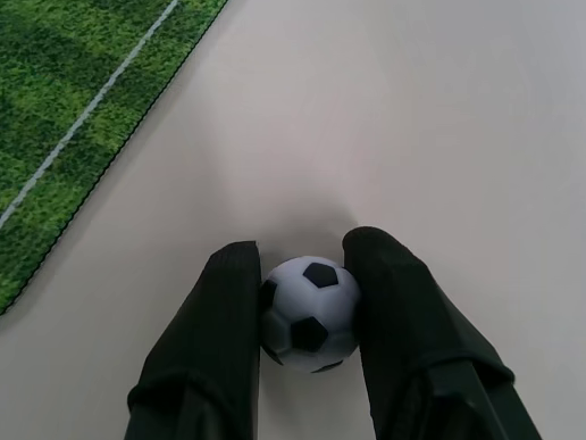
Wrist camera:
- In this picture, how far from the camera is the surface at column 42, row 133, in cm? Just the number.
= 9.8
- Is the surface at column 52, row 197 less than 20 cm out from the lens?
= Yes
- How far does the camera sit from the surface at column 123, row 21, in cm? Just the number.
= 11.2
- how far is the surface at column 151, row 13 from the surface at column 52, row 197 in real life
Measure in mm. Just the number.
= 54
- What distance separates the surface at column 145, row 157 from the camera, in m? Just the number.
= 0.103
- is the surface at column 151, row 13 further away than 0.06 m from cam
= Yes
